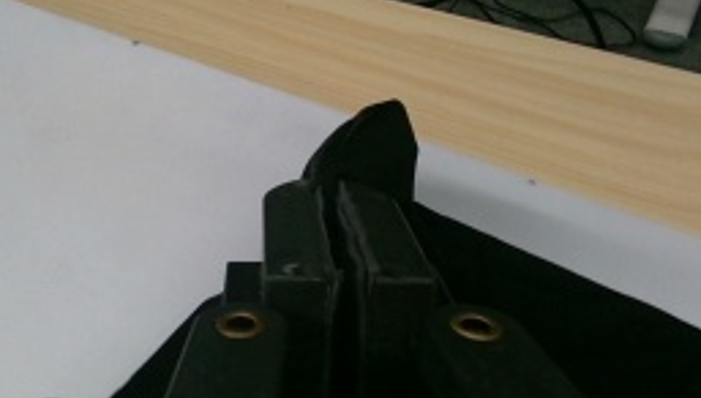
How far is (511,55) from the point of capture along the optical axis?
0.293 metres

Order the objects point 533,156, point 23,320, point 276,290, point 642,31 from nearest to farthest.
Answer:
point 276,290
point 23,320
point 533,156
point 642,31

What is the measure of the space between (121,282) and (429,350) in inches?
6.72

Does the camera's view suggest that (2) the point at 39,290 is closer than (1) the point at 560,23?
Yes

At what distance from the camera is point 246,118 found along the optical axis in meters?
0.256

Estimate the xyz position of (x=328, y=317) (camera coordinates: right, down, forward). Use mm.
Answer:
(-3, 16, 81)

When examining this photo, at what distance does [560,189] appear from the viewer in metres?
0.226

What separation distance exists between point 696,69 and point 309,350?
124.0cm

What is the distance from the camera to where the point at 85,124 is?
10.29 inches

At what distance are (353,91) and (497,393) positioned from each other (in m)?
0.239

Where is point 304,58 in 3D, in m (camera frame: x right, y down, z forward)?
(-0.025, -0.073, 0.306)

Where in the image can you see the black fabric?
[369, 151]

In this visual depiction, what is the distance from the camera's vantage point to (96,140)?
0.255m

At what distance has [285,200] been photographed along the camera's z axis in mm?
105

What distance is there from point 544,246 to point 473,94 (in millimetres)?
96

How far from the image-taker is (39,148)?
25.5cm

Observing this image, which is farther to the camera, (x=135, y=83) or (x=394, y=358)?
(x=135, y=83)

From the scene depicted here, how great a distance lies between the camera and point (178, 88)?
0.269 meters
